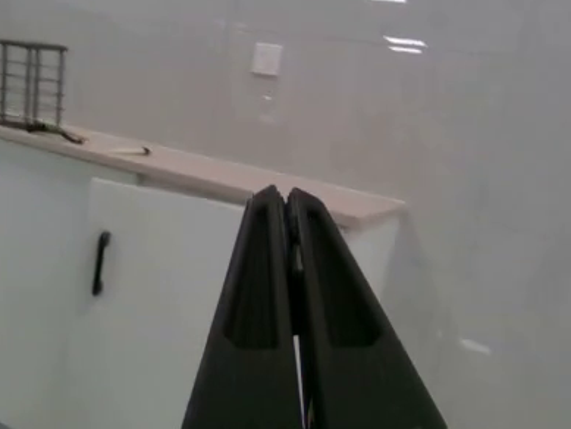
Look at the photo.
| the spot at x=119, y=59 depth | 162 centimetres. |
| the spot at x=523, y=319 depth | 124 centimetres. |
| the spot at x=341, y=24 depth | 133 centimetres. |
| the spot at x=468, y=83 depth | 123 centimetres. |
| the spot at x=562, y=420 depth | 122 centimetres. |
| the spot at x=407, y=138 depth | 130 centimetres. |
